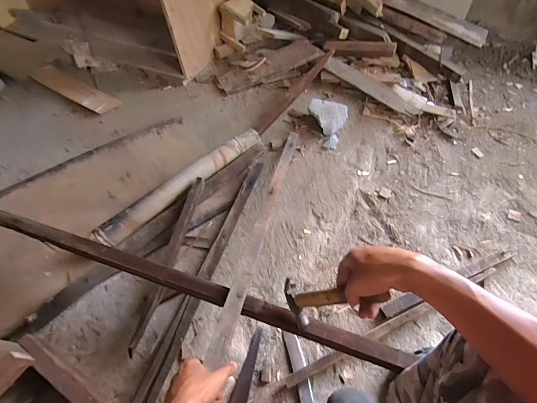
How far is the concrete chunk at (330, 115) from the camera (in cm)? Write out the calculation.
Edges: (307, 110), (348, 110)
Physical span ≈ 14.3 cm
Span in the image = 348 − 307 = 41 px
Focal length ≈ 310 px
Depth = focal length × physical span ÷ span in the image = 310 × 14.3 ÷ 41 = 108.1 cm
